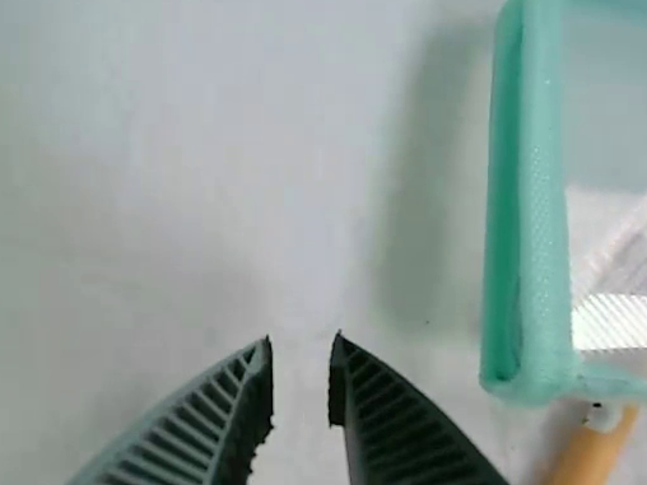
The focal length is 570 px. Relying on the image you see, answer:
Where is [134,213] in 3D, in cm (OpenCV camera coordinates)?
(-6.2, -1.0, 18.8)

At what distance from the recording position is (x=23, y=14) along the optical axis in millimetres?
197

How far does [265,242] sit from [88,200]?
0.195 ft

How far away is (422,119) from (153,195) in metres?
0.094

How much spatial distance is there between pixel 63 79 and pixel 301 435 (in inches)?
5.57

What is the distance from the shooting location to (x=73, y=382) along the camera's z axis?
0.573 feet

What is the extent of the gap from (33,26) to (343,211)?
0.123m

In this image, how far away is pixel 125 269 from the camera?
18.3cm

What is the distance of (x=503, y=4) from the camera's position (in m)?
0.208

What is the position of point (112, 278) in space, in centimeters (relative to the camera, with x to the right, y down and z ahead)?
(-6.7, 1.1, 18.2)

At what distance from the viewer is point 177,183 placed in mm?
191

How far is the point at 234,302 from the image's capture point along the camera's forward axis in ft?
0.599

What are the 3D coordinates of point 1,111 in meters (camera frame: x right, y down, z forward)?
(-0.106, -0.043, 0.189)

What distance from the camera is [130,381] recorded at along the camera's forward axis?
0.575 ft

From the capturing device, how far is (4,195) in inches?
7.19

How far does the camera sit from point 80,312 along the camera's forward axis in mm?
179

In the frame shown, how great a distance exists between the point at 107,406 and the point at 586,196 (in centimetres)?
17.2

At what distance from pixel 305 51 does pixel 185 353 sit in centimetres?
11.2
